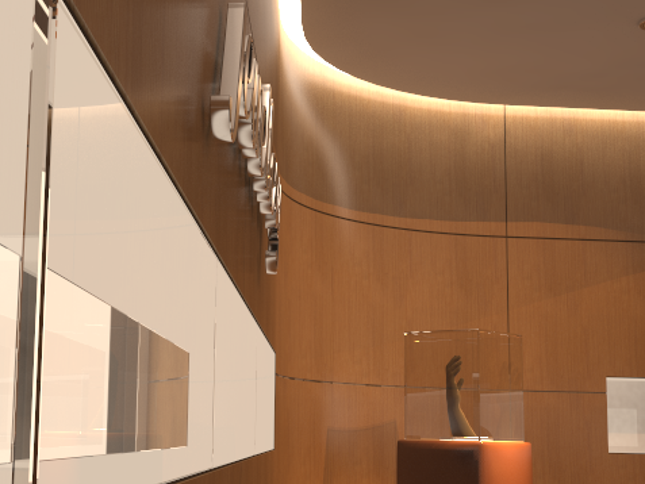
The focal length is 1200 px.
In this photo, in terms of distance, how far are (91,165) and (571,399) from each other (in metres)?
5.82

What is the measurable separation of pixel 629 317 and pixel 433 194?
127cm

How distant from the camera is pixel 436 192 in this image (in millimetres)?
6565

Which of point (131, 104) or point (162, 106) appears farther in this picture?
point (162, 106)

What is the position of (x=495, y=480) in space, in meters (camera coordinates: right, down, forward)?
(0.76, 1.06, 5.40)

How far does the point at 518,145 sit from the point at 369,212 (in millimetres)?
1031

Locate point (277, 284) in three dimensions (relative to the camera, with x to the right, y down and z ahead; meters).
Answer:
(-0.20, 0.19, 5.24)

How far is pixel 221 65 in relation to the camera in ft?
7.58

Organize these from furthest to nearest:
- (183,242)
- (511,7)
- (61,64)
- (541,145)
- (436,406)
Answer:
1. (541,145)
2. (436,406)
3. (511,7)
4. (183,242)
5. (61,64)

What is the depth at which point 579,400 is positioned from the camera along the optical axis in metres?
6.59

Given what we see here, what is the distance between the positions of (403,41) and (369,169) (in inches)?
36.3

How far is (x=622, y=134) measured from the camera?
688cm

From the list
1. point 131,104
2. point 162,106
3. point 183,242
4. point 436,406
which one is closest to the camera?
point 131,104

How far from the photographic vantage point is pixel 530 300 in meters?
6.63

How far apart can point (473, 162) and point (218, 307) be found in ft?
14.7

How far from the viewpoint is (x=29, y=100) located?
877 mm

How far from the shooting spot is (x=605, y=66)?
19.7 feet

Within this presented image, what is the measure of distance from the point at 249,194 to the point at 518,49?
284 centimetres

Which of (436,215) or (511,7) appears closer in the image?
(511,7)

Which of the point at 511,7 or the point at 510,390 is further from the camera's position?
the point at 510,390

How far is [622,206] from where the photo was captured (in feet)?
22.3

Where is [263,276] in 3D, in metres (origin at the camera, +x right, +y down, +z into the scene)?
(-0.20, 0.11, 3.96)

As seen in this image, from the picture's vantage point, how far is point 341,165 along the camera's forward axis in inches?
242
